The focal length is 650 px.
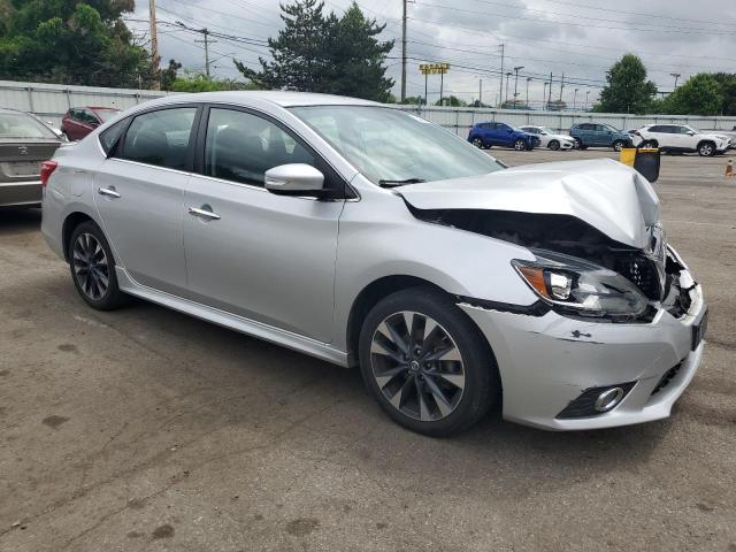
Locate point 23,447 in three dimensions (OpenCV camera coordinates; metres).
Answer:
(-1.64, 0.82, 3.08)

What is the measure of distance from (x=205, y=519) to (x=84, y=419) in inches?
46.7

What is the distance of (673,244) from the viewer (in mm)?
7887

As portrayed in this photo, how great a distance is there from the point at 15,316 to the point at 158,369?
5.69ft

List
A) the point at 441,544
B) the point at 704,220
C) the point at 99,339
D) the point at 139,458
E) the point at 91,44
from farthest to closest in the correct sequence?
the point at 91,44 > the point at 704,220 > the point at 99,339 > the point at 139,458 > the point at 441,544

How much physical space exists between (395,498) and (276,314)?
1313mm

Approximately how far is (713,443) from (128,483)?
106 inches

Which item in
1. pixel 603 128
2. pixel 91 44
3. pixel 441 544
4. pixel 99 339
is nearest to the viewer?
pixel 441 544

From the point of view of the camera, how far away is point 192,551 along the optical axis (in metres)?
2.38

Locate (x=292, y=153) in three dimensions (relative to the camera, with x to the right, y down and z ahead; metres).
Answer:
(-0.42, -0.68, 3.58)

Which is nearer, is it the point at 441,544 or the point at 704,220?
the point at 441,544

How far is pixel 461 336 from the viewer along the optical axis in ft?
9.43

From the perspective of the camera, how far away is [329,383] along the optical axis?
12.5 ft

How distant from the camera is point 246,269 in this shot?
3.66 m

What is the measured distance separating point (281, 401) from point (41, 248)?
5033 millimetres

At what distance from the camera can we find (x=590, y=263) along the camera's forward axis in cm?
287

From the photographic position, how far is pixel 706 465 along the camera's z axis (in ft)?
9.52

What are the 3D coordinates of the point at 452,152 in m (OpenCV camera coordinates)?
(0.54, -0.79, 4.16)

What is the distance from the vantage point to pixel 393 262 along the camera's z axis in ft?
10.0

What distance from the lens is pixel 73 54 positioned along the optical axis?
4453 centimetres

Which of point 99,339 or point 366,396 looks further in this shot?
point 99,339

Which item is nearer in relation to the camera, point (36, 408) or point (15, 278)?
point (36, 408)

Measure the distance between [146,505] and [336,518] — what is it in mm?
781
